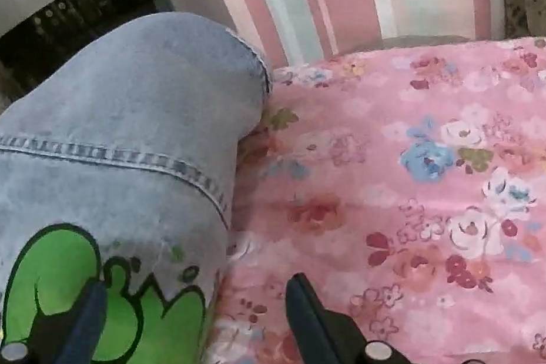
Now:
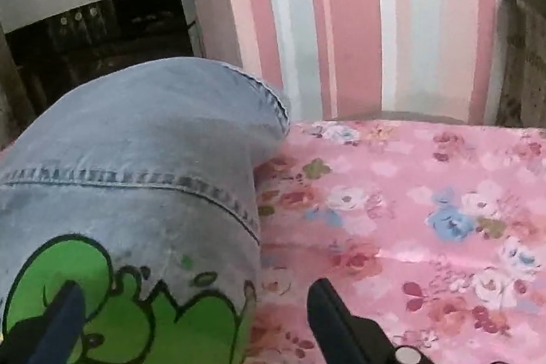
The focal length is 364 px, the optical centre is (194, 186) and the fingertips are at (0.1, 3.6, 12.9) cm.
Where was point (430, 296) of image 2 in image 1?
[397, 247]
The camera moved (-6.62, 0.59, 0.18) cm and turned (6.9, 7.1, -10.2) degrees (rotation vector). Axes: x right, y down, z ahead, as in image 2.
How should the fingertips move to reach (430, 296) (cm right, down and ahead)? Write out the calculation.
Match in image 1: (397, 247)
Lens distortion: too large to triangulate
Estimated depth ≈ 18.6 cm
Right of the camera ≈ 14.9 cm
Down from the camera ≈ 6.9 cm
Offset = (right, down, depth) − fingertips = (14.9, 6.9, 18.6) − (0.1, 3.6, 12.9) = (14.8, 3.3, 5.7) cm
Would the fingertips close on that exact spot? no
